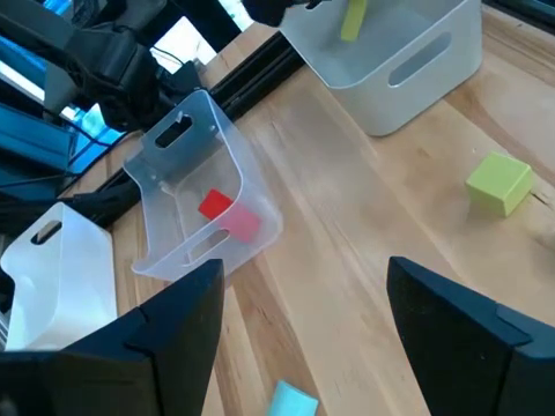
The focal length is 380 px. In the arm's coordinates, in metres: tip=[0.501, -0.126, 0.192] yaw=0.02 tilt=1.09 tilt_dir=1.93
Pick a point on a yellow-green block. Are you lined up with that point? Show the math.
Yellow-green block: pixel (500, 183)
Where the gripper would land, going straight down: (452, 386)
Error right in the image ≈ 0.068 m
Error up in the image ≈ 0.115 m
Image right, in the arm's axes = (cos(yaw), sin(yaw)) = (cos(0.02), sin(0.02)) = (1.000, 0.020)
Image up, in the arm's axes = (-sin(yaw), cos(yaw)) = (-0.020, 1.000)
Move = error right * image right + error up * image up = 0.068 * (1.000, 0.020) + 0.115 * (-0.020, 1.000) = (0.066, 0.116) m
Target = tip + move = (0.501, -0.126) + (0.066, 0.116) = (0.567, -0.010) m
Distance to move = sqrt(0.066^2 + 0.116^2) = 0.133 m
Lined up (within 0.02 m)? 0.133 >= 0.02, so no
